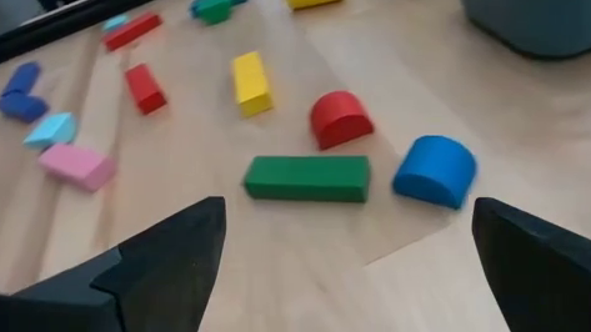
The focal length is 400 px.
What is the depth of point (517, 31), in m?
0.263
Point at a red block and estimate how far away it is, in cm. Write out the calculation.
Position in the image: (340, 120)
Opposite edges: (311, 127), (363, 108)
Size in pixels = sqrt((363 - 311)^2 + (127 - 108)^2) = 55 px
Physical size ≈ 3.5 cm
Depth = focal length * physical size / size in pixels = 400 * 3.5 / 55 = 25.5 cm
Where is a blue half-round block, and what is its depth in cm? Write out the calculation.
Position in the image: (435, 176)
Opposite edges: (405, 159), (471, 182)
Size in pixels = sqrt((471 - 405)^2 + (182 - 159)^2) = 70 px
Physical size ≈ 3.5 cm
Depth = focal length * physical size / size in pixels = 400 * 3.5 / 70 = 20.0 cm
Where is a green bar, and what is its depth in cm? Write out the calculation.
Position in the image: (324, 177)
Opposite edges: (244, 179), (369, 179)
Size in pixels = 369 - 244 = 125 px
Physical size ≈ 7.5 cm
Depth = focal length * physical size / size in pixels = 400 * 7.5 / 125 = 24.0 cm
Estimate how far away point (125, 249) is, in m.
0.073
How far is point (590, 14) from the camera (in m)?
0.230
